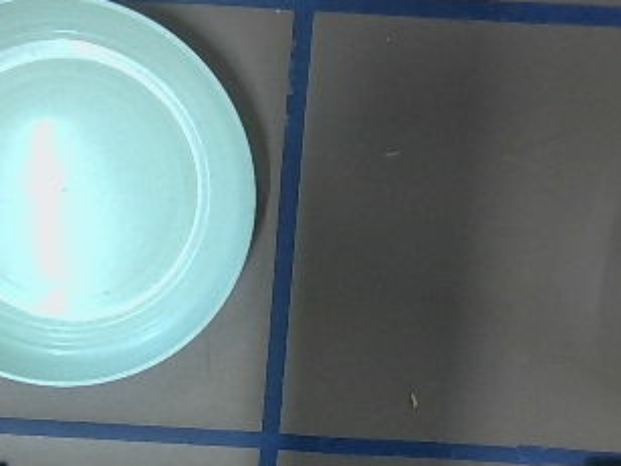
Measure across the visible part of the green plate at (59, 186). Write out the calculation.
Real size ≈ 20.2 cm
Opposite edges: (12, 380), (99, 0)
Size in pixels = √((99 - 12)² + (380 - 0)²) = 390 px
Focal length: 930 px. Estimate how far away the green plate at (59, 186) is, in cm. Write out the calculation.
Depth = focal length · real size / size in pixels = 930 · 20.2 / 390 = 48.2 cm
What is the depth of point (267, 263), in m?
0.496
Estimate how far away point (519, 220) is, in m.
0.489
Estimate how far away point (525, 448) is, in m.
0.511
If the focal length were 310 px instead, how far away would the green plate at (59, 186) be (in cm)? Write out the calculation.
Depth = focal length · real size / size in pixels = 310 · 20.2 / 390 = 16.1 cm
